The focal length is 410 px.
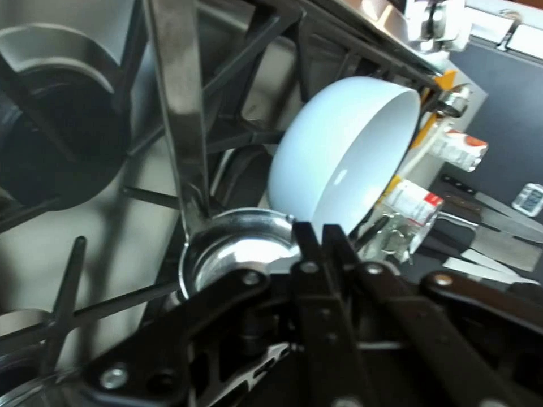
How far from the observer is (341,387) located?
7.4cm

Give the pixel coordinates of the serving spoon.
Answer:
[189, 141]

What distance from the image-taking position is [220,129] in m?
0.328

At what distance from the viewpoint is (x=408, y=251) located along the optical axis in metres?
1.240

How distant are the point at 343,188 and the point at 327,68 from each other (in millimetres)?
138

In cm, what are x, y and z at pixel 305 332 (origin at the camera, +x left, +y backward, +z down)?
(-0.7, -9.1, 2.8)

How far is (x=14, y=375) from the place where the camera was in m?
0.313

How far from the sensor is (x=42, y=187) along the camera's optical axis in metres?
0.247

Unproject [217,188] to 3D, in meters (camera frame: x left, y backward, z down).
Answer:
(0.056, -0.421, -0.015)

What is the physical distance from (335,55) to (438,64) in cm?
35.2

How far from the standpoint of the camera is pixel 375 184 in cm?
47.4

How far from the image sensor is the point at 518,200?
1.254m

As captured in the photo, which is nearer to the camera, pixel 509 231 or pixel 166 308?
pixel 166 308

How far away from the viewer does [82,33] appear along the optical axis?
237 mm

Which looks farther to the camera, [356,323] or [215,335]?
[356,323]

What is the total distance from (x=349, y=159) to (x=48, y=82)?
12.51 inches

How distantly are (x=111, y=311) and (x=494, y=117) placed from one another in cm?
126.2
